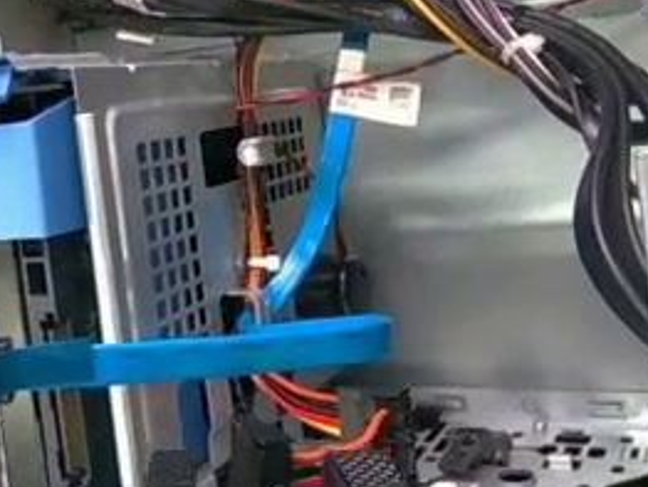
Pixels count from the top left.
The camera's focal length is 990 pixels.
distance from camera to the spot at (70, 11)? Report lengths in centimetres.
roughly 35.3 centimetres
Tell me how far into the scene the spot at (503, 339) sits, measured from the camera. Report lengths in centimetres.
roughly 34.5 centimetres
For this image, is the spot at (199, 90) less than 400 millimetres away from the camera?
yes
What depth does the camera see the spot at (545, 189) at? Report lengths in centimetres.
roughly 33.0 centimetres
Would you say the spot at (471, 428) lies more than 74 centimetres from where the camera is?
no
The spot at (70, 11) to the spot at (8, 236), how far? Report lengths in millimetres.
roughly 163 millimetres
